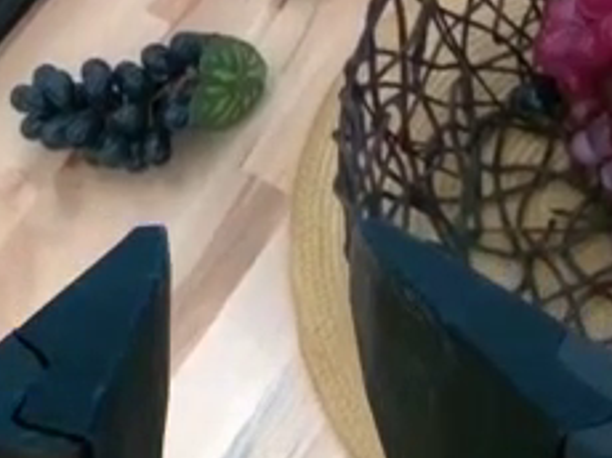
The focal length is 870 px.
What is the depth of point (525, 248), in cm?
42.7
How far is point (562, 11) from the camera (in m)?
0.40
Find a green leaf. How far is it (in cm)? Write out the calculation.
Location: (232, 65)
Endpoints: (221, 129), (239, 40)
Span in the image = sqrt((239 - 221)^2 + (129 - 40)^2) = 91 px
True span ≈ 5.1 cm
Depth = focal length * true span / span in the image = 870 * 5.1 / 91 = 48.8 cm
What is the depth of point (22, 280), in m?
0.49
